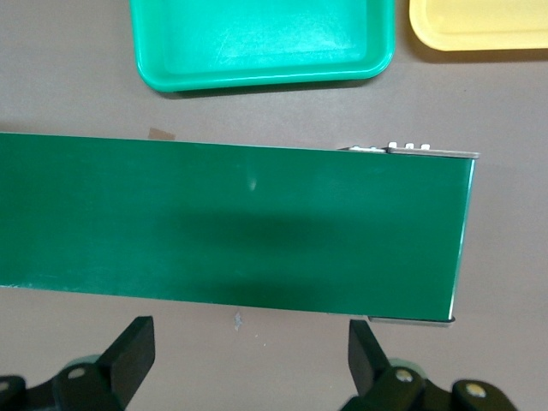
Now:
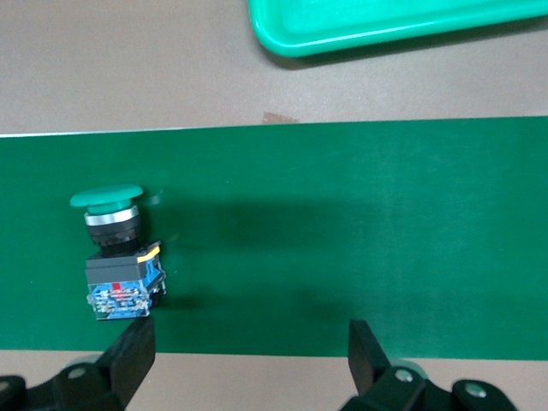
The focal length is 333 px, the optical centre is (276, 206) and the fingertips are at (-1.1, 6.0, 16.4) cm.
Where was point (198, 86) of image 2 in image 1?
[103, 105]
